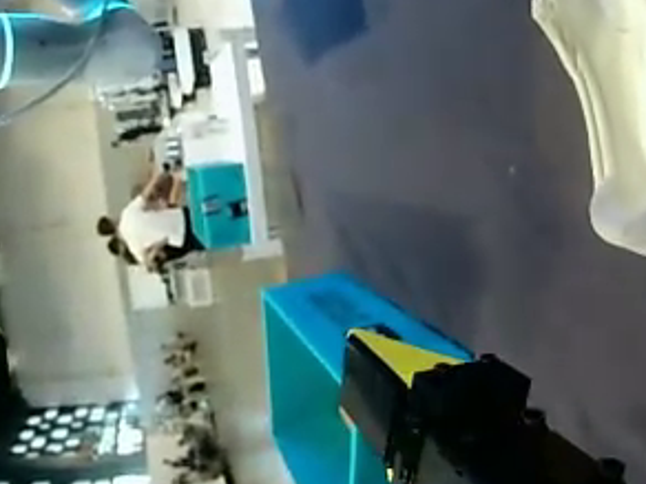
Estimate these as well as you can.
estimated depth of pixel (516, 18) (m)	0.33
pixel (549, 257)-to-pixel (47, 306) depth gap (m)	6.37
distance camera to pixel (23, 233) (m)	6.27
estimated 3D distance, pixel (60, 197) to pixel (549, 257) (m)	7.28
camera depth of pixel (374, 478) (m)	0.46
pixel (85, 367) depth from viewpoint (m)	7.22
estimated depth of pixel (60, 197) (m)	6.31
est. distance pixel (374, 478) to pixel (47, 306) (m)	7.77
